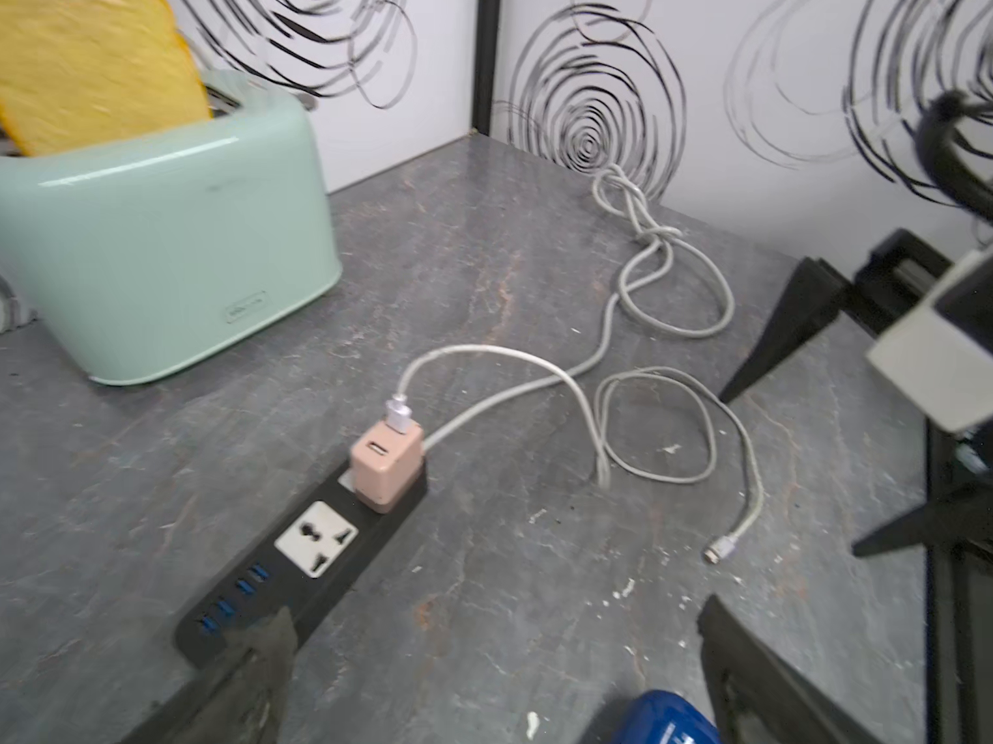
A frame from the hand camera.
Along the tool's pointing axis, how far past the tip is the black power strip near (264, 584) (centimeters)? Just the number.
11
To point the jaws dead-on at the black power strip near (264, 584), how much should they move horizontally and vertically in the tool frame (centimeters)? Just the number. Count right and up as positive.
-13, -11
